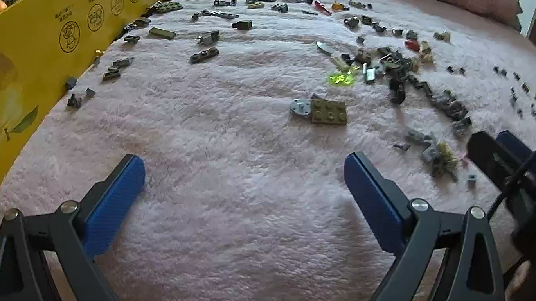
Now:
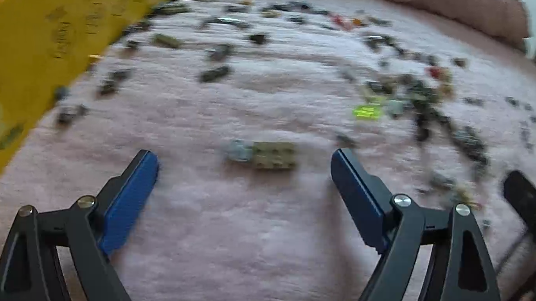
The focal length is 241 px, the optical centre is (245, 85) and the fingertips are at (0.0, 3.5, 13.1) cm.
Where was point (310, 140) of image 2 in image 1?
[286, 103]
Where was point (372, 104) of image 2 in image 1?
[346, 72]
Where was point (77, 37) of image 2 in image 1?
[81, 35]
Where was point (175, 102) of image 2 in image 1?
[169, 80]
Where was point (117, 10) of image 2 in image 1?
[115, 10]
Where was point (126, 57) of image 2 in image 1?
[125, 49]
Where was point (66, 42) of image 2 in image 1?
[73, 38]
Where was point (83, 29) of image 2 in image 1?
[86, 28]
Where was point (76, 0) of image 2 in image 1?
[77, 3]
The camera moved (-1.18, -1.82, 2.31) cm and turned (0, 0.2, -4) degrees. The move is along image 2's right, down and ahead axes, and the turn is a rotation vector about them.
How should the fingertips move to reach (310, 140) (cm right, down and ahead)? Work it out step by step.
Match in image 1: (286, 103)
Lens distortion: too large to triangulate
Estimated depth: about 13.0 cm
Right of the camera: about 3.7 cm
Down from the camera: about 3.1 cm
Offset = (right, down, depth) - fingertips = (3.7, 3.1, 13.0) - (0.0, 3.5, 13.1) = (3.7, -0.4, -0.1) cm
Is that point where the fingertips would close? maybe
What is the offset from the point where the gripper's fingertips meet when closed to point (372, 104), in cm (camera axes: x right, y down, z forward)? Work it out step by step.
Match in image 1: (346, 72)
Lens distortion: too large to triangulate
Estimated depth: about 15.6 cm
Right of the camera: about 9.2 cm
Down from the camera: about 1.4 cm
Offset = (right, down, depth) - fingertips = (9.2, 1.4, 15.6) - (0.0, 3.5, 13.1) = (9.2, -2.1, 2.5) cm
Is that point where the fingertips would close? no
